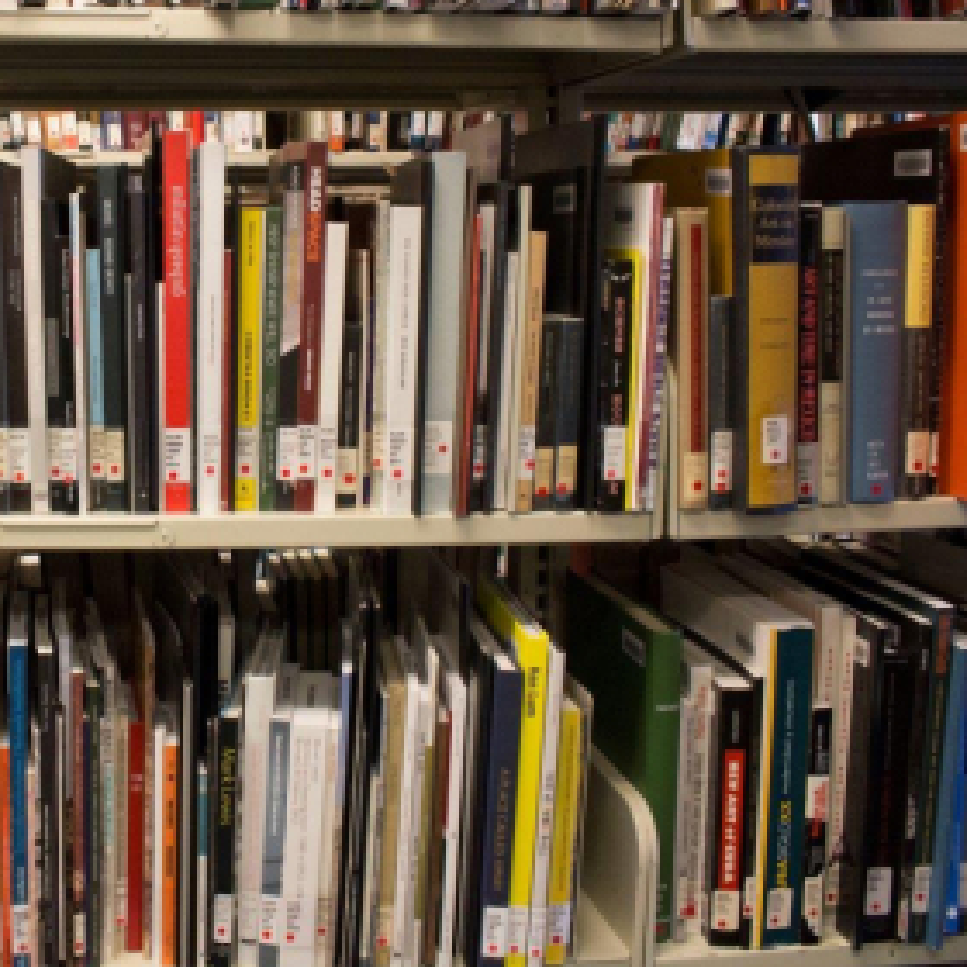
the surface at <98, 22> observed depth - 101.4 centimetres.
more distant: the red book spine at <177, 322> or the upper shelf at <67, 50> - The upper shelf.
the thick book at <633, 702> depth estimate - 113.2 centimetres.
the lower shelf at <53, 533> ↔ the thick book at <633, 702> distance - 46.3 centimetres.
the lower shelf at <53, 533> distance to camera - 103.8 centimetres.
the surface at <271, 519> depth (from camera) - 104.7 centimetres.
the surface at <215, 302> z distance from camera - 103.0 centimetres.
